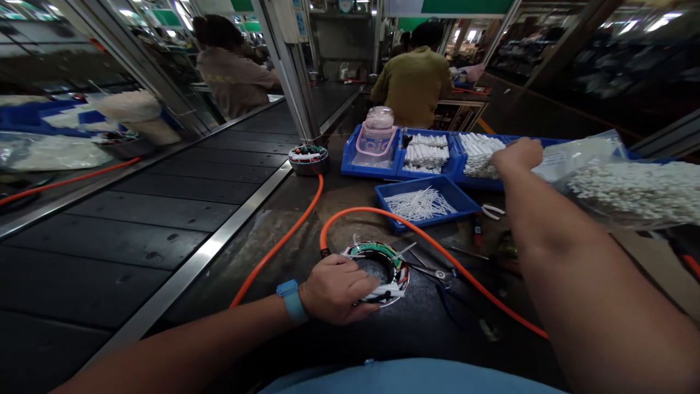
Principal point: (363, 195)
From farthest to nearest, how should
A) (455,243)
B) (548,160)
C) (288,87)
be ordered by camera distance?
1. (548,160)
2. (288,87)
3. (455,243)

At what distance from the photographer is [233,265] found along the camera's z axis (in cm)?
32.8

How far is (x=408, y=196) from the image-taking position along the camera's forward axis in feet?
1.46

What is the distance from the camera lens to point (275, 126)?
33.42 inches

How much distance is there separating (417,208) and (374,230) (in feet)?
0.42

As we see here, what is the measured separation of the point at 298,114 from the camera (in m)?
0.47

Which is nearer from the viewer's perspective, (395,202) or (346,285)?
(346,285)

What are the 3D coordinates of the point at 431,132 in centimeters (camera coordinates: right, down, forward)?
(22.5, -27.9, 57.0)

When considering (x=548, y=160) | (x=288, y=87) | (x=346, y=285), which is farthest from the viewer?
(x=548, y=160)

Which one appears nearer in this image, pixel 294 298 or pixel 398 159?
pixel 294 298

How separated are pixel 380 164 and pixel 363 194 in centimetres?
14.0

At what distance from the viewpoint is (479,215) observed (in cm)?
41.0

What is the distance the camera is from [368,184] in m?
0.51

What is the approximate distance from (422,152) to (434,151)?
3.7 centimetres

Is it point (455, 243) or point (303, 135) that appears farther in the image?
point (303, 135)

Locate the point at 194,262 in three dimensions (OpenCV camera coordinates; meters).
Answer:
(-0.333, 0.176, 0.337)

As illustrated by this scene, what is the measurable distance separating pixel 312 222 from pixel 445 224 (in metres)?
0.31

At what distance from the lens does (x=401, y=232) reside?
38.5 cm

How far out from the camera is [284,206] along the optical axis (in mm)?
441

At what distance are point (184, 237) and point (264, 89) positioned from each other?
1.37 metres

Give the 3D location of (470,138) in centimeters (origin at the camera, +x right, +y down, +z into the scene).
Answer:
(32.0, -22.7, 51.4)

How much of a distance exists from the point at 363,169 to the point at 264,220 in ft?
1.00

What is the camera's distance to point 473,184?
0.47 m
